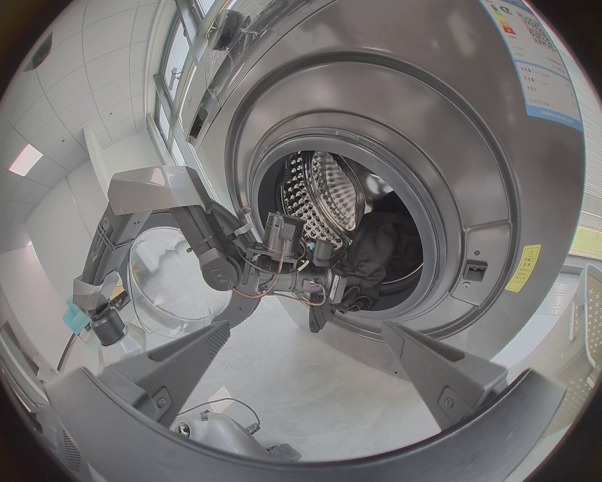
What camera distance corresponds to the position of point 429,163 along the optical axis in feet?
0.316

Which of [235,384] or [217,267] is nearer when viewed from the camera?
[217,267]

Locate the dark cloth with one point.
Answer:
[383, 244]

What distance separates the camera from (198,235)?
185 millimetres

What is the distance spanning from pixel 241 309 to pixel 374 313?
341mm

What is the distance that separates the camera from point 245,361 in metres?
0.563

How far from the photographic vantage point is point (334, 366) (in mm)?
455

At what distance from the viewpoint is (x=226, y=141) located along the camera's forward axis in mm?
224

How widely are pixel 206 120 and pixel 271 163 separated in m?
0.165

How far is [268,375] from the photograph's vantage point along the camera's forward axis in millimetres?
487

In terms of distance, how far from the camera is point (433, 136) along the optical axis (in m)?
0.082

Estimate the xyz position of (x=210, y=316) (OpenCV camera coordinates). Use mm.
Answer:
(-263, 218, 407)

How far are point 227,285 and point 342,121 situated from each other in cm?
23.0

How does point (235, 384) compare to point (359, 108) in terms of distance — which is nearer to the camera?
point (359, 108)

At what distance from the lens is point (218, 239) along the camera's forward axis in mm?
195

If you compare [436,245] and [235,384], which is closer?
[436,245]

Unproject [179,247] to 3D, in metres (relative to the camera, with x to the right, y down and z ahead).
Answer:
(-0.277, 0.014, 0.316)

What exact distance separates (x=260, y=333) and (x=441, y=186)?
794 millimetres
